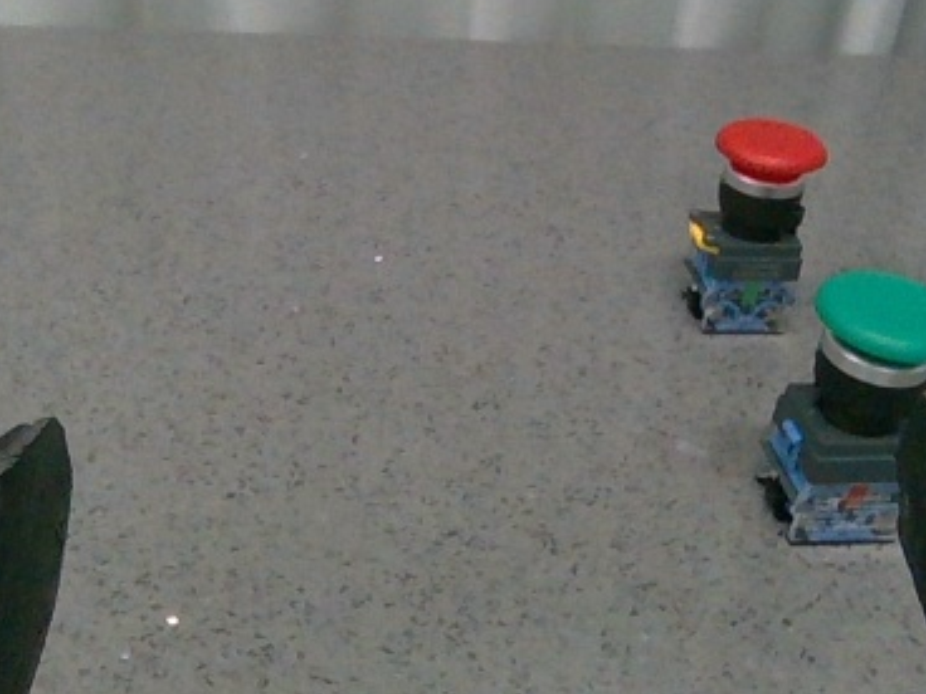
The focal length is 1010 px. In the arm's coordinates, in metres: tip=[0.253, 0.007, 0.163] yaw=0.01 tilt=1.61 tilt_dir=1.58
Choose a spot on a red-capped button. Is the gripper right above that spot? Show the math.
Red-capped button: at (753, 225)
Where the gripper would land: below the image
Error right in the image ≈ 0.134 m
Error up in the image ≈ 0.244 m
Image right, in the arm's axes = (cos(yaw), sin(yaw)) = (cos(0.01), sin(0.01)) = (1.000, 0.010)
Image up, in the arm's axes = (-sin(yaw), cos(yaw)) = (-0.010, 1.000)
Move = error right × image right + error up × image up = 0.134 × (1.000, 0.010) + 0.244 × (-0.010, 1.000) = (0.132, 0.245) m
Goal = tip + move = (0.253, 0.007) + (0.132, 0.245) = (0.385, 0.252) m
Length of the move = √(0.132² + 0.245²) = 0.278 m
Lined up (within 0.02 m)? 0.278 ≥ 0.02, so no
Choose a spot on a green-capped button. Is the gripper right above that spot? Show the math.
Green-capped button: at (866, 401)
Where the gripper would land: below the image
Error right in the image ≈ 0.127 m
Error up in the image ≈ 0.135 m
Image right, in the arm's axes = (cos(yaw), sin(yaw)) = (cos(0.01), sin(0.01)) = (1.000, 0.010)
Image up, in the arm's axes = (-sin(yaw), cos(yaw)) = (-0.010, 1.000)
Move = error right × image right + error up × image up = 0.127 × (1.000, 0.010) + 0.135 × (-0.010, 1.000) = (0.126, 0.136) m
Goal = tip + move = (0.253, 0.007) + (0.126, 0.136) = (0.379, 0.143) m
Length of the move = √(0.126² + 0.136²) = 0.185 m
Lined up (within 0.02 m)? 0.185 ≥ 0.02, so no
